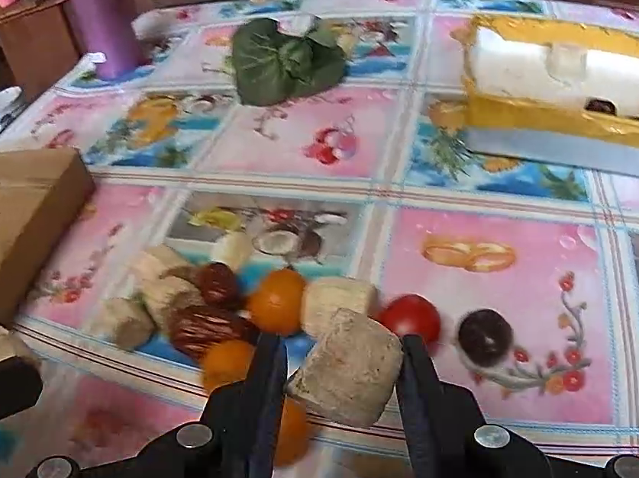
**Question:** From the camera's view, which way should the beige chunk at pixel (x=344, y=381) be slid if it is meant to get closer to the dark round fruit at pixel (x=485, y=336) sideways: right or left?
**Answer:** Right

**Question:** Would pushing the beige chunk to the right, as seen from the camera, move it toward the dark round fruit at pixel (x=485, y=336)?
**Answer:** Yes

